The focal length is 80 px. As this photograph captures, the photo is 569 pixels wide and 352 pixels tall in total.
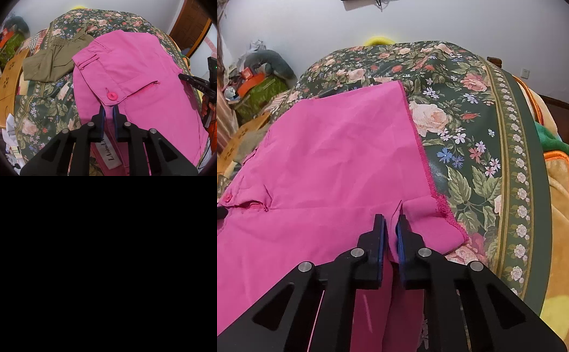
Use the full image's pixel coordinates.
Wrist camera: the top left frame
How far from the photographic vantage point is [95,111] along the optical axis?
0.123 m

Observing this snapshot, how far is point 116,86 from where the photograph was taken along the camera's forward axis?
140 mm

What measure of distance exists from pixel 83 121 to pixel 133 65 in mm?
148

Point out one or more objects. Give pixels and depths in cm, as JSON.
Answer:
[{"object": "white brand label", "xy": [108, 154], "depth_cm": 8.6}, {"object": "pink button", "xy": [112, 95], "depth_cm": 12.7}, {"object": "folded olive garment", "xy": [51, 63], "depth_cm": 24.7}]

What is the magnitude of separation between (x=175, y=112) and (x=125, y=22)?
0.493m

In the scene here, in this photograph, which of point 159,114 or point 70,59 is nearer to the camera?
point 159,114

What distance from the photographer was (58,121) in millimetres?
133

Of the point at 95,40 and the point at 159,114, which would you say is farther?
the point at 95,40

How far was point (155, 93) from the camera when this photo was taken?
151 millimetres

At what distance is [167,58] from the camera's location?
0.218m

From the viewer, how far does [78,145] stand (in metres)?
0.050

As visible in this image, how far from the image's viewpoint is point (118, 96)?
13.0 centimetres

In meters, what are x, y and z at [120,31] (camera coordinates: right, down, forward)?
(0.034, -0.165, 0.206)

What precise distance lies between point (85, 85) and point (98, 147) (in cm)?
10.2

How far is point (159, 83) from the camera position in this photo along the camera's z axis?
16.3 cm

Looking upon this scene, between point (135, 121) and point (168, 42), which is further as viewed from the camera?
point (168, 42)

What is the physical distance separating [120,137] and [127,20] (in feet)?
1.788

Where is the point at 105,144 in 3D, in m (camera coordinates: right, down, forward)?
(-0.004, 0.077, 0.093)
